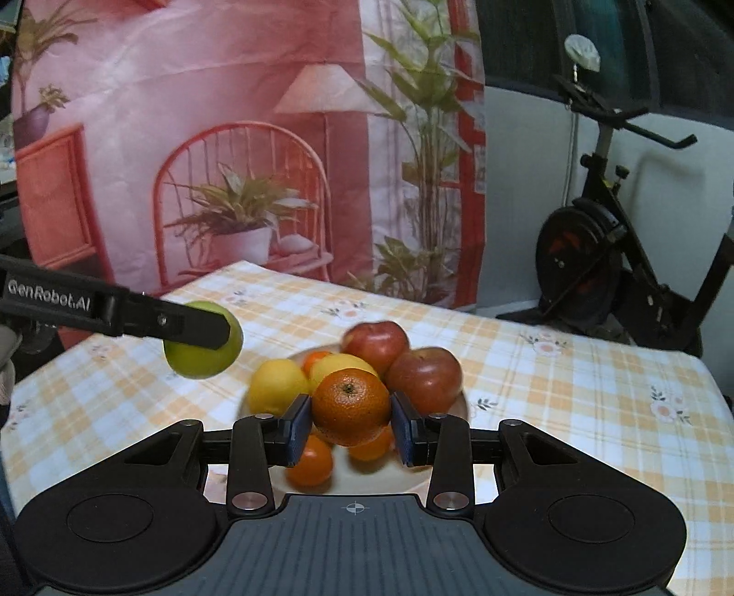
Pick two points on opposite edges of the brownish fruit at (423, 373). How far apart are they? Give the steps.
Actual size ~ 5.9 cm
Edges: (399, 356), (456, 398)
Size in pixels = sqrt((456 - 399)**2 + (398 - 356)**2) = 71 px
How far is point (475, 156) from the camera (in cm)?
87.0
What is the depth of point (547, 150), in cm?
120.8
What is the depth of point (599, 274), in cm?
97.5
